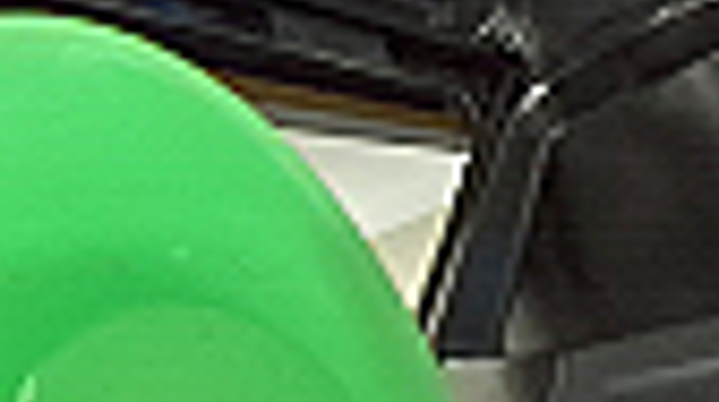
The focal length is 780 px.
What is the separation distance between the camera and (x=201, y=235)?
14.5 cm

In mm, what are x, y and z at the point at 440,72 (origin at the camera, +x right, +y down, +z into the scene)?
(69, -112, 686)

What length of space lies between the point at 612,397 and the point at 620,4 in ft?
1.49

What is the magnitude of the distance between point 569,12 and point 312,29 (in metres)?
0.27

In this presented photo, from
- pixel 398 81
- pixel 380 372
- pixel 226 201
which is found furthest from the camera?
pixel 398 81

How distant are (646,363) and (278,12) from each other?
349 millimetres

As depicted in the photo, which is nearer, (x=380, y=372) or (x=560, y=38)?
(x=380, y=372)

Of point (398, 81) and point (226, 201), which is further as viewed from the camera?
point (398, 81)

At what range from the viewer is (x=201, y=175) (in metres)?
0.13

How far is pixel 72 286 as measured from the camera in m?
0.17

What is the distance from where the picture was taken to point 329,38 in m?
0.59

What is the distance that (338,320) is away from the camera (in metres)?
0.11

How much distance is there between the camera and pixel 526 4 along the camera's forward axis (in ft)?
2.46

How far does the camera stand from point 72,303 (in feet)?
0.57

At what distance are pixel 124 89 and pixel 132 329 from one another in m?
0.06

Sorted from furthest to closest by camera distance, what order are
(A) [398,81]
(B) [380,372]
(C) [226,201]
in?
1. (A) [398,81]
2. (C) [226,201]
3. (B) [380,372]

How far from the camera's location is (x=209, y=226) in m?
0.14

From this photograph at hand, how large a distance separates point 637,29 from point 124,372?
23.05 inches

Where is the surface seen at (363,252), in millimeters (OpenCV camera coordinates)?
(0, 7, 110)

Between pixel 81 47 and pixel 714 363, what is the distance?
0.27 m

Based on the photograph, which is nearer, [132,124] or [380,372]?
[380,372]

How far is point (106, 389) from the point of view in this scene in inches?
6.82

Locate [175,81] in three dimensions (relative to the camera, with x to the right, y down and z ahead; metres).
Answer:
(-0.031, -0.020, 0.127)
